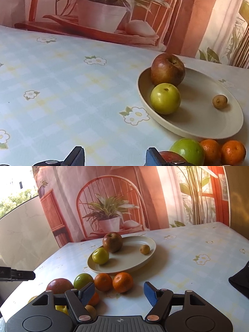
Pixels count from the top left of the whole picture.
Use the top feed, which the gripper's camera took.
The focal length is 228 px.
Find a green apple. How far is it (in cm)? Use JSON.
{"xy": [165, 99], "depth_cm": 32.1}
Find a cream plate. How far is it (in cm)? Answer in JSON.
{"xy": [206, 126], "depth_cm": 34.0}
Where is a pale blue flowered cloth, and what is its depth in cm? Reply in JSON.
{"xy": [27, 87], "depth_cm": 34.1}
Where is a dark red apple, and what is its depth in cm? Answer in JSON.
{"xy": [166, 68], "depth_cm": 36.1}
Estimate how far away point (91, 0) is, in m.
0.575
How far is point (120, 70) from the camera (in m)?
0.433
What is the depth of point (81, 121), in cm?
30.6
